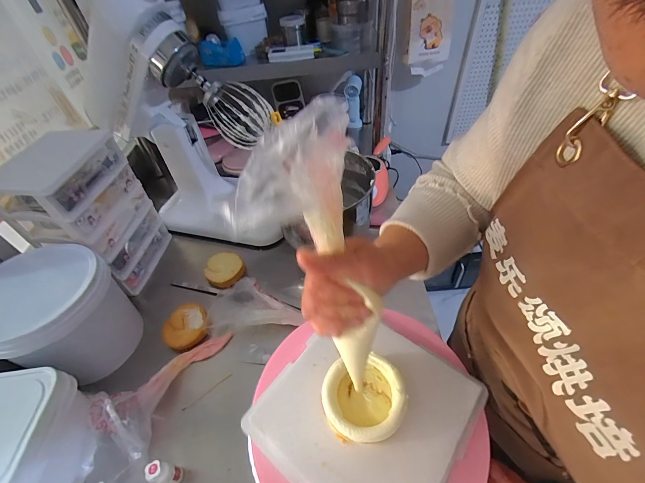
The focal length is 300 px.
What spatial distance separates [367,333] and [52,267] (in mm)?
564

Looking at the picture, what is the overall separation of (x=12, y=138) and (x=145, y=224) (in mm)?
299

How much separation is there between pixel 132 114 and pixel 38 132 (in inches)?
9.19

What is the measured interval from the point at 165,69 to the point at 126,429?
619 millimetres

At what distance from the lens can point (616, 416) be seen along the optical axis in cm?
20.2

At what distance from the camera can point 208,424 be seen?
1.668ft

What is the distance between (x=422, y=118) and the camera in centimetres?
114.3

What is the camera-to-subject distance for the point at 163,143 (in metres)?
0.720

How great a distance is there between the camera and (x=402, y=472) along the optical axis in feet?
1.077

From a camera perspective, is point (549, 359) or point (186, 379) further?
point (186, 379)

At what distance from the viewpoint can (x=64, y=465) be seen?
17.05 inches

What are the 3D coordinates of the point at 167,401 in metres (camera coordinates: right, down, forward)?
(-0.276, 0.284, 0.538)

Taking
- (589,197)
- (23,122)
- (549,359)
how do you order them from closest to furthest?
(589,197) → (549,359) → (23,122)

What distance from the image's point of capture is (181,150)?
722 millimetres

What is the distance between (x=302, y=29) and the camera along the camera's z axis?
80.1 cm

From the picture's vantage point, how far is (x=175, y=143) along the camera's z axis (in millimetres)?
710

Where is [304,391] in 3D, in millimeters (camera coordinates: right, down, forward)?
(-24, 196, 395)

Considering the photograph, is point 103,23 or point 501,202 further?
point 103,23

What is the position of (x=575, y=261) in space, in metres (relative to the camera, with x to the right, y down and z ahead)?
(0.195, 0.016, 0.233)

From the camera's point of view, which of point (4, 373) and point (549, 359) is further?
point (4, 373)

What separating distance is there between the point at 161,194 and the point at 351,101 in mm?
719

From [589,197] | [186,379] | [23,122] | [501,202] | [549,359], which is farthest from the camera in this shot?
[23,122]

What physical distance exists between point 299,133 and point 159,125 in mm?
636
